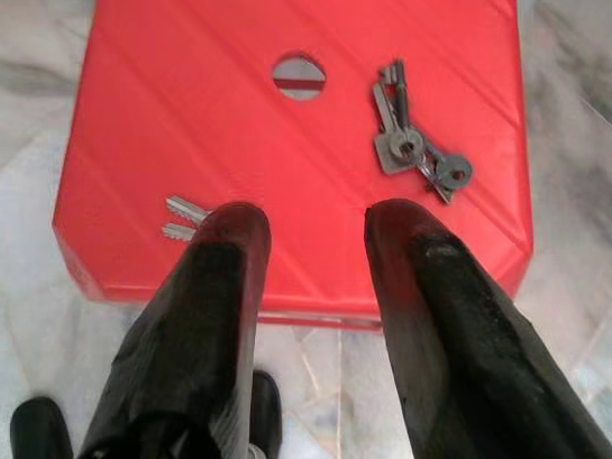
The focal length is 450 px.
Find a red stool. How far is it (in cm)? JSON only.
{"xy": [208, 1], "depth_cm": 27.7}
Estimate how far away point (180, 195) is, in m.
0.247
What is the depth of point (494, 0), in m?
0.276
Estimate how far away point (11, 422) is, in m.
0.627
